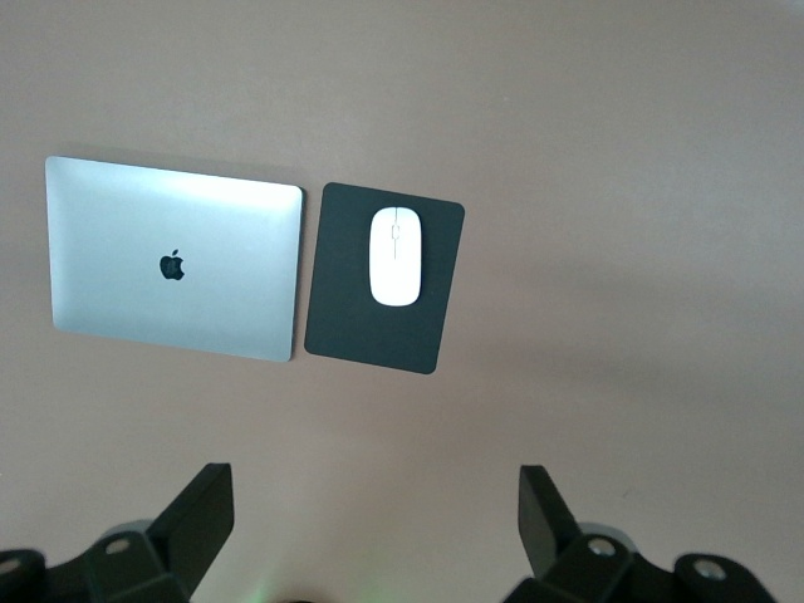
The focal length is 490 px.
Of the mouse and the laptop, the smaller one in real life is the mouse.
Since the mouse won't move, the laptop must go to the right in the image to meet it.
